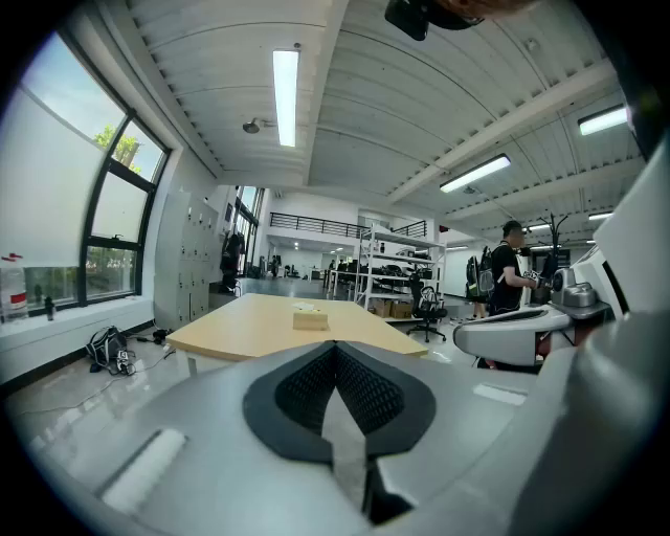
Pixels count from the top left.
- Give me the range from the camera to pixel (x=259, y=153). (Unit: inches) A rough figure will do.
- About 85 inches.
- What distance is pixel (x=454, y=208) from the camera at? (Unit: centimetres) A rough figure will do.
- About 335 centimetres.
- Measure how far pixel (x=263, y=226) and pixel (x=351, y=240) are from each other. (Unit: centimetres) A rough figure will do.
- About 298 centimetres.
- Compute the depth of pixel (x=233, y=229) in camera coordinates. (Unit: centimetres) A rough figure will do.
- About 296 centimetres.
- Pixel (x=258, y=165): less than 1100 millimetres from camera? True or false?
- False.
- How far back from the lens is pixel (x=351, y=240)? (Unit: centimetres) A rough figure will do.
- About 544 centimetres.
